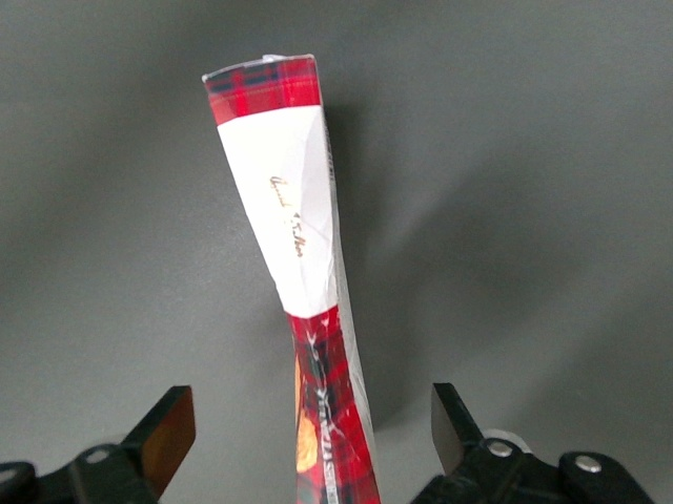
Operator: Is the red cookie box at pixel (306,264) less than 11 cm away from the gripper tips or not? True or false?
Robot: True
